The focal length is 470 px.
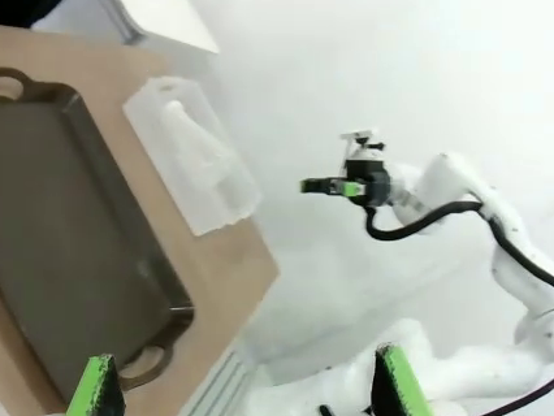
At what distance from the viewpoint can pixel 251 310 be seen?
879 millimetres

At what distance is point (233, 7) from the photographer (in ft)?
5.181

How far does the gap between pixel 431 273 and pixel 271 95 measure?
0.926m

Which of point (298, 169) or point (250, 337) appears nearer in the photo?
point (298, 169)

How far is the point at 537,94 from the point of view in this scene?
155.5cm

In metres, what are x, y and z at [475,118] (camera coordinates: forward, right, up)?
(1.612, 0.728, 0.325)

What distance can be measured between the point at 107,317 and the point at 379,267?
4.776ft

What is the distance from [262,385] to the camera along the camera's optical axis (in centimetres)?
109.9

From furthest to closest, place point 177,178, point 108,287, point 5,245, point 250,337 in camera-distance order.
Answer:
point 250,337 > point 177,178 > point 108,287 > point 5,245

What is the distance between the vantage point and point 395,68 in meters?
1.596

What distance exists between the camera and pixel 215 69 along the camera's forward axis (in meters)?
1.645

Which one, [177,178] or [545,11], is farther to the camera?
[545,11]

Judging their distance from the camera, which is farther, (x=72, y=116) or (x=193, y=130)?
(x=193, y=130)

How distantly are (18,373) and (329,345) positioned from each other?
1.704 metres

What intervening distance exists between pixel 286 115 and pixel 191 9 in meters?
0.507

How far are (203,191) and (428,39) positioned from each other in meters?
1.168

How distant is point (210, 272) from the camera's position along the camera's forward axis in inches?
31.48

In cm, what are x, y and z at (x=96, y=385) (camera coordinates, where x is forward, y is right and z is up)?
(11.2, -4.7, -4.7)

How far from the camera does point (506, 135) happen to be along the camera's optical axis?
1.610 m

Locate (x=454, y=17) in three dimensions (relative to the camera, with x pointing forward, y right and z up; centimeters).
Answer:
(152.5, 64.5, 67.8)

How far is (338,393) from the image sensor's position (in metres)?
0.932

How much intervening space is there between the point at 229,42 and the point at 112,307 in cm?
129.3

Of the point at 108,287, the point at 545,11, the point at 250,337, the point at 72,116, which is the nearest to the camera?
the point at 108,287
